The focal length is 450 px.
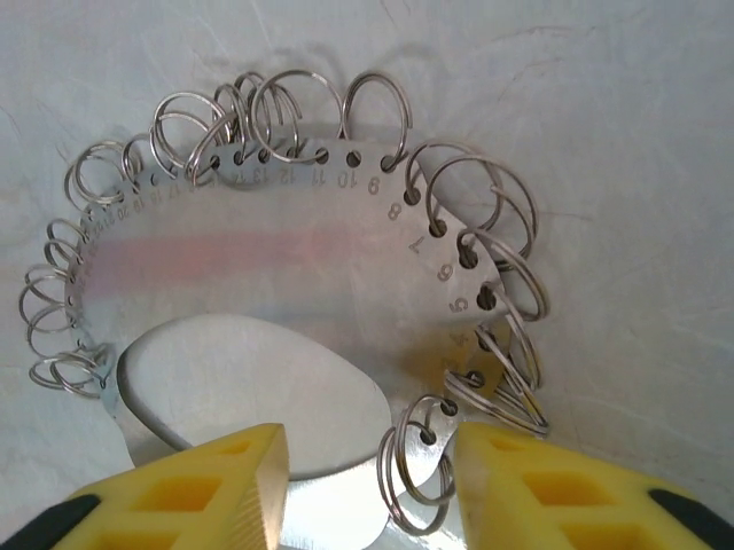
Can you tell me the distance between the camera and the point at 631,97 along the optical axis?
0.08m

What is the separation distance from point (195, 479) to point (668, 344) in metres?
0.09

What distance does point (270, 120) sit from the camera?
5.05 inches

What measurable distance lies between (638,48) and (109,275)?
0.586 ft

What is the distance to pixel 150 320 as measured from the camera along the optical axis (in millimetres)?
162

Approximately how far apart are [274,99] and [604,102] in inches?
3.26

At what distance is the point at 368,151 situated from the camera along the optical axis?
0.366 ft

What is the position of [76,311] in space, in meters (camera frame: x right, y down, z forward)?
(-0.119, 0.014, 0.186)

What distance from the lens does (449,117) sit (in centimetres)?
10.2

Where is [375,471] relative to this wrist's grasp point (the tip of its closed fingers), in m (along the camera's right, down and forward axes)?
(0.002, 0.016, 0.025)

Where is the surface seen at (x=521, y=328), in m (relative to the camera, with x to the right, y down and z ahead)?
(0.034, 0.011, 0.095)

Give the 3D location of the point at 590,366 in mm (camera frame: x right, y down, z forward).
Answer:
(46, 18, 90)

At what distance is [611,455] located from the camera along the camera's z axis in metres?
0.09

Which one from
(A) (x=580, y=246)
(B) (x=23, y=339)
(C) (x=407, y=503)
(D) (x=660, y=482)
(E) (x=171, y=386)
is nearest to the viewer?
(D) (x=660, y=482)

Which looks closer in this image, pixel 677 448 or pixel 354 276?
pixel 677 448

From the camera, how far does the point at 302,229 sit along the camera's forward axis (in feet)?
0.41

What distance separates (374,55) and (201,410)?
0.12m

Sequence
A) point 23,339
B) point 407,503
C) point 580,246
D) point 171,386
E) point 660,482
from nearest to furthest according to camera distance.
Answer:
point 660,482, point 580,246, point 407,503, point 171,386, point 23,339

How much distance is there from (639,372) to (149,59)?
174 mm

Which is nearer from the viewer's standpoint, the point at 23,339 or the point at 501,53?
the point at 501,53

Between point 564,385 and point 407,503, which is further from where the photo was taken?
point 407,503

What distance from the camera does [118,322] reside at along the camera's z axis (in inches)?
6.76

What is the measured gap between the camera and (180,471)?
0.07 meters

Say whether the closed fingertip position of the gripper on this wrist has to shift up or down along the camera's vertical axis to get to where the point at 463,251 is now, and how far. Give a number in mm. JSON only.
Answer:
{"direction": "up", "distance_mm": 41}

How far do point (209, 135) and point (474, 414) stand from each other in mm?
112

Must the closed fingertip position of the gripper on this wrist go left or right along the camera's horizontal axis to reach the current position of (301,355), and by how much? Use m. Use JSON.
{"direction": "left", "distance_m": 0.019}

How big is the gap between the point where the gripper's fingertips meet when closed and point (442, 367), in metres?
0.03
